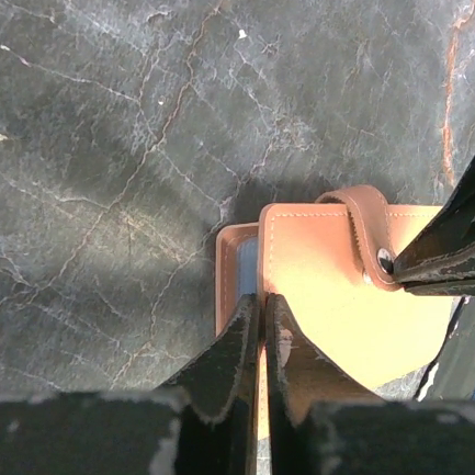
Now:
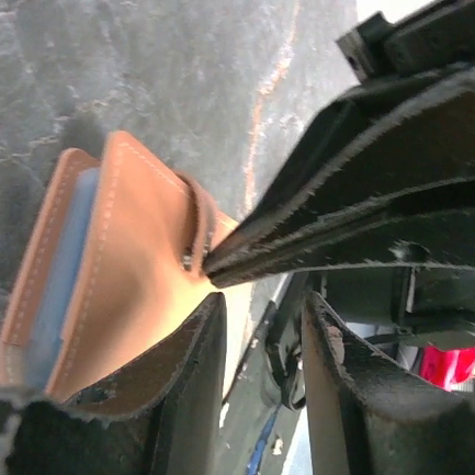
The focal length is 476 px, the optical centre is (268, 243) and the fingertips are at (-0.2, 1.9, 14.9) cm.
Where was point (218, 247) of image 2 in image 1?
[403, 253]
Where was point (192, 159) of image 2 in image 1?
[369, 159]
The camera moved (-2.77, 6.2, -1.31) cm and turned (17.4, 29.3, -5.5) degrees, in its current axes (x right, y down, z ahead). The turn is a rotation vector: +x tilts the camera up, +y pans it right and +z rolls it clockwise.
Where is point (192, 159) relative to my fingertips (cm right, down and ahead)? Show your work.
Same point in image 1: (369, 159)
Lens distortion: small
Corrected for the turn = (369, 159) rotated by (-17.4, -29.3, 5.5) degrees = (119, 306)
Parallax in y = 306 - 159 = 147 px
Pixels from centre = 306 - 243 = 63 px
Depth = (focal length * move down - pixels from centre * move ahead) / parallax = (476 * 6.2 - 63 * (-1.31)) / 147 = (2951.2 - (-82.53)) / 147 = 3033.73 / 147 = 20.6 cm
Right of the camera = (x - centre x) * depth / focal length = (192 - 268) * 20.6 / 476 = -3.3 cm
Down from the camera = (y - centre y) * depth / focal length = (159 - 243) * 20.6 / 476 = -3.6 cm
Offset = (right, down, depth) - fingertips = (-3.3, -3.6, 20.6) - (-0.2, 1.9, 14.9) = (-3.1, -5.5, 5.7) cm
Would the fingertips close on that exact spot? no
